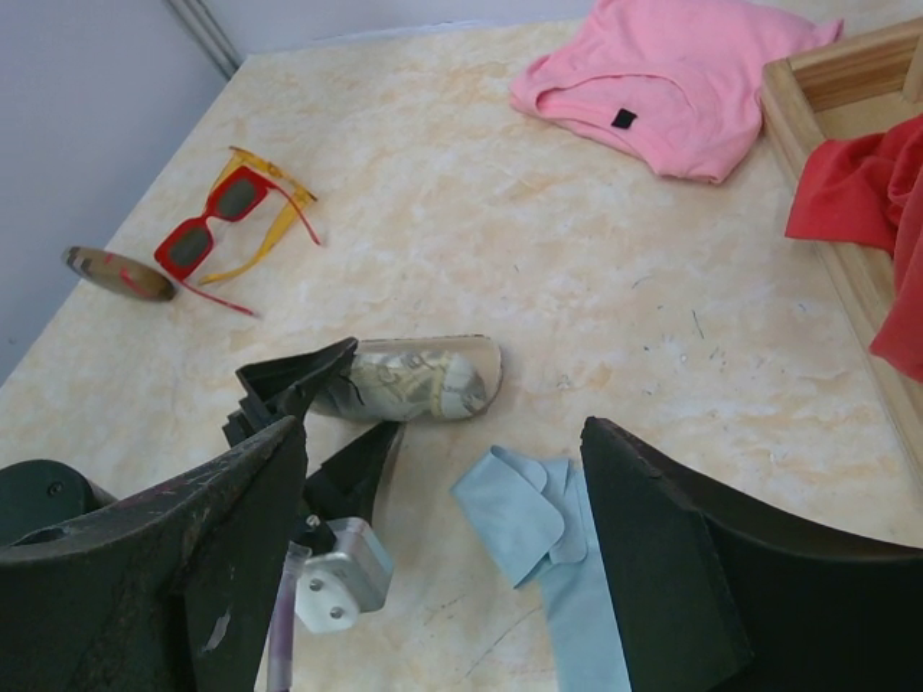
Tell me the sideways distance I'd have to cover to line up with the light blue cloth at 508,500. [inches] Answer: right by 1.3in
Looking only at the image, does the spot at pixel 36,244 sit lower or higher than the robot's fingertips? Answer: higher
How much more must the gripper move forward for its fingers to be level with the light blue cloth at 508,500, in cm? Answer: approx. 7.7cm
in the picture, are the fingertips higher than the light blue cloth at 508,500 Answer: yes
